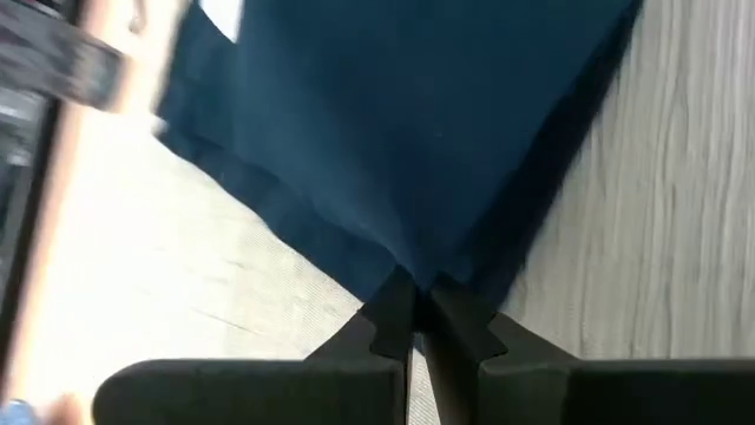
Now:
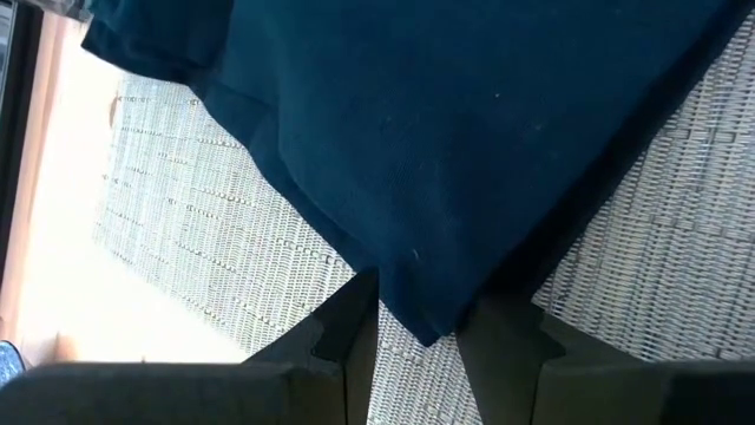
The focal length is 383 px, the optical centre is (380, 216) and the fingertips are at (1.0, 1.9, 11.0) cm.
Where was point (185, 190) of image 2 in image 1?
[203, 260]
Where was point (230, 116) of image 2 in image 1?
[241, 186]
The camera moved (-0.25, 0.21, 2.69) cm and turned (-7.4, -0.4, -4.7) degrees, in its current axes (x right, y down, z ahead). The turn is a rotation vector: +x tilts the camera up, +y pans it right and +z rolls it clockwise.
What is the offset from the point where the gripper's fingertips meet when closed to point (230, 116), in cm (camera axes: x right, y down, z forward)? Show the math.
Match in image 1: (241, 186)
Lens distortion: small
Without the rotation = (241, 186) rotated by (7.4, 0.4, 4.7) degrees = (246, 124)
Disparity in x = 246 - 230 = 16 px
Pixels from centre = 246 - 380 = -134 px
Depth = (focal length * move right - pixels from centre * move ahead) / disparity = (383 * (-0.25) - (-134) * 2.69) / 16 = (-95.75 - (-360.46)) / 16 = 264.71 / 16 = 16.5 cm
Right of the camera = (x - centre x) * depth / focal length = (230 - 380) * 16.5 / 383 = -6.5 cm
Down from the camera = (y - centre y) * depth / focal length = (116 - 216) * 16.5 / 383 = -4.3 cm
Offset = (right, down, depth) - fingertips = (-6.5, -4.3, 16.5) - (1.0, 1.9, 11.0) = (-7.5, -6.2, 5.5) cm
Would closing now pinch that exact spot? no
